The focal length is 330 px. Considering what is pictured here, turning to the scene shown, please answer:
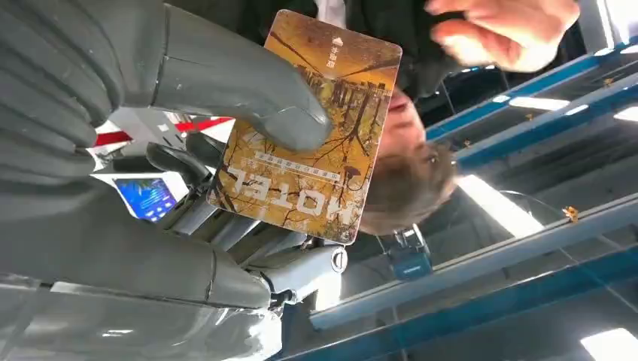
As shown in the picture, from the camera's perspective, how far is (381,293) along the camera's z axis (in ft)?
7.786

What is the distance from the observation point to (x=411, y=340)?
2.178m

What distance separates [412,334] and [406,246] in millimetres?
588

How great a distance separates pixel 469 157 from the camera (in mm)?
3831

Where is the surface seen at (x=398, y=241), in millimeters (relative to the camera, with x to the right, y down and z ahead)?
(546, 403, 2254)

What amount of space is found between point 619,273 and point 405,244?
1232 millimetres

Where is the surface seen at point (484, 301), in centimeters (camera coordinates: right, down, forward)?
(104.6, 75.4, 204.3)

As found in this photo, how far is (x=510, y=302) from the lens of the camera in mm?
2020

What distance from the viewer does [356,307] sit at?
243.1cm

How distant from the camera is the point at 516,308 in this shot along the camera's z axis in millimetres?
2026

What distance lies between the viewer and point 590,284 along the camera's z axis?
6.371ft

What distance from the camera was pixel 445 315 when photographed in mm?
2110

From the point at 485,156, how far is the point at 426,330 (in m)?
2.435

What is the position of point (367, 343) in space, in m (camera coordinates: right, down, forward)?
(0.334, 1.115, 2.250)

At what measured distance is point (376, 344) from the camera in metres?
2.234
